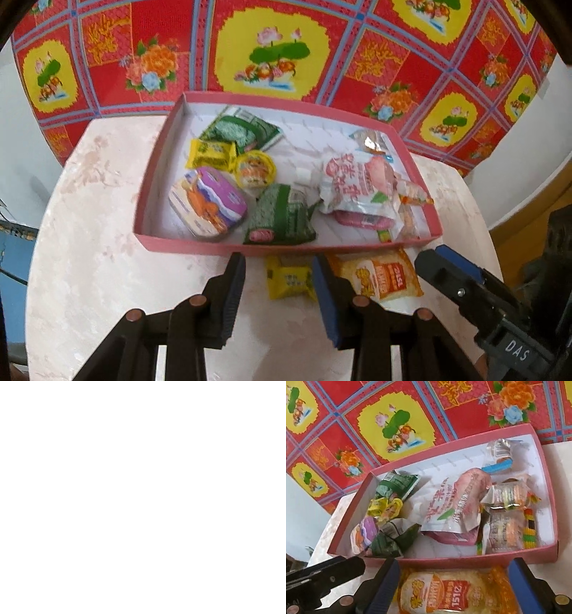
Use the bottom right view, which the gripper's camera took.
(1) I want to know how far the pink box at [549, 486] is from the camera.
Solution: Roughly 15.0cm
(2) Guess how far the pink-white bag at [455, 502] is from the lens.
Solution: Roughly 17.8cm
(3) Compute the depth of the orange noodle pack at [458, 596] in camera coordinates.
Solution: Roughly 13.4cm
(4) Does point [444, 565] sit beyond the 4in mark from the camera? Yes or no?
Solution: Yes
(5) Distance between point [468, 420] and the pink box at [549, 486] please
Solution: Roughly 14.2cm
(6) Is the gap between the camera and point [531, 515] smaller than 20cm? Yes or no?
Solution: Yes
